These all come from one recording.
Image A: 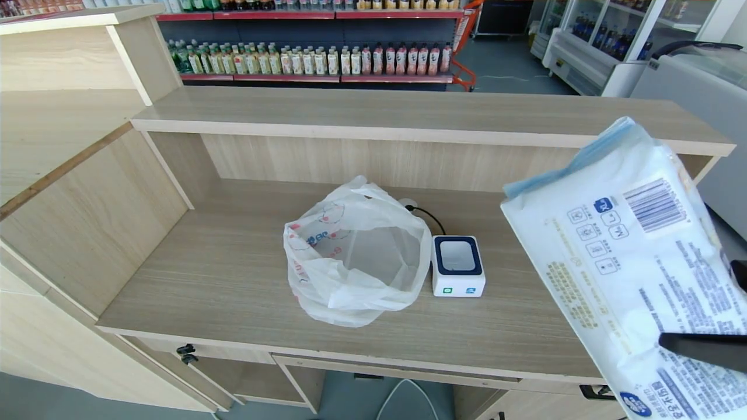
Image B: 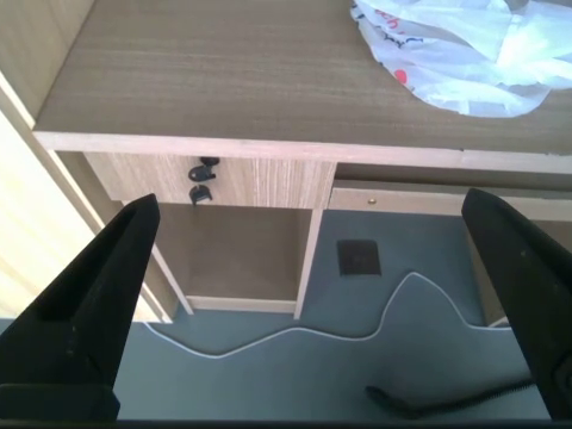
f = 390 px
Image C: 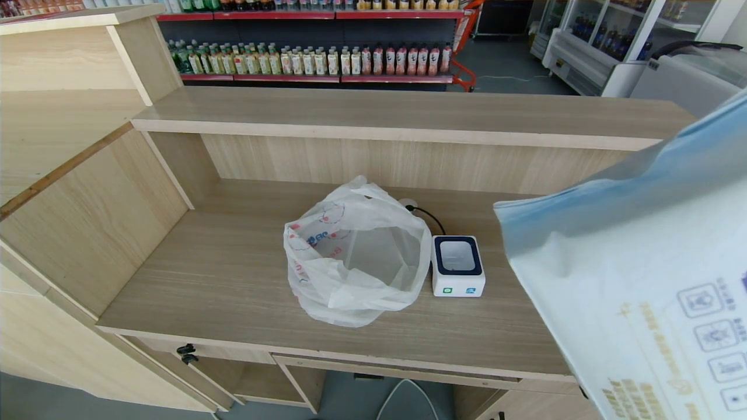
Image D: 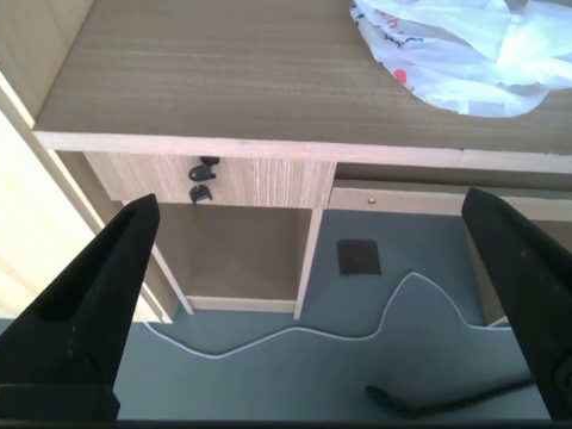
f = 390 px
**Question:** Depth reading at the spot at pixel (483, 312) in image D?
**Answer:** 105.0 cm

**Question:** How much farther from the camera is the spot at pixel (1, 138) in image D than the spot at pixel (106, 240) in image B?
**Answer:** 28.7 cm

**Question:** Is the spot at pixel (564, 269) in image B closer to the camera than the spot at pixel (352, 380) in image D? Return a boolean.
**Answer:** True

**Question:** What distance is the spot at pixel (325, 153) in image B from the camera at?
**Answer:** 40.9 cm

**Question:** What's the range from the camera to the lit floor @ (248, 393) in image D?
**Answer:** 92.2 cm

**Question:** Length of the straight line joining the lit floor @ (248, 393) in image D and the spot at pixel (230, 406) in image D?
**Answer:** 5.0 cm

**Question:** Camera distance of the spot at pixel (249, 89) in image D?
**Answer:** 43.8 cm

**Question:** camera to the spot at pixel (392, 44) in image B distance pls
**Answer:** 43.9 cm

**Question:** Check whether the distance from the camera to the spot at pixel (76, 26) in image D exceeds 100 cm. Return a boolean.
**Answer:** False

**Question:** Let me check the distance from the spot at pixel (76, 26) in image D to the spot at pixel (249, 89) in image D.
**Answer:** 23.9 cm

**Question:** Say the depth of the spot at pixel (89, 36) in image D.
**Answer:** 47.7 cm

